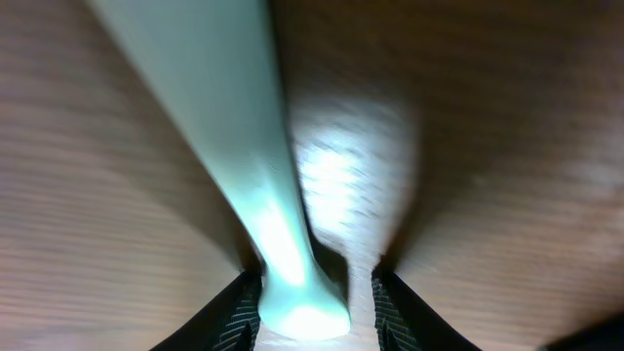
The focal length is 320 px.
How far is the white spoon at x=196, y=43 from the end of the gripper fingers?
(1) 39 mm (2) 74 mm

2

